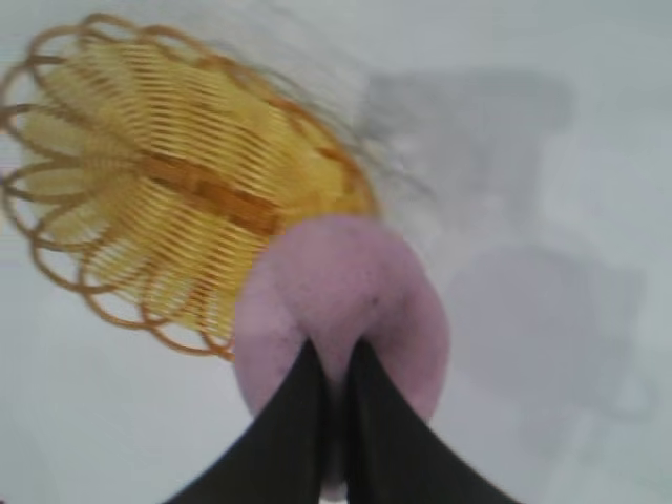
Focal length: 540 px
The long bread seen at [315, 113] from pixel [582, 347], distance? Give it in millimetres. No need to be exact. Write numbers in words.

Not visible.

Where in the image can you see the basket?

[158, 177]

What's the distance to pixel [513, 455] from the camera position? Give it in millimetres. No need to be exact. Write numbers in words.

Two hundred forty-five millimetres.

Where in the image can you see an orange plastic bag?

Not found.

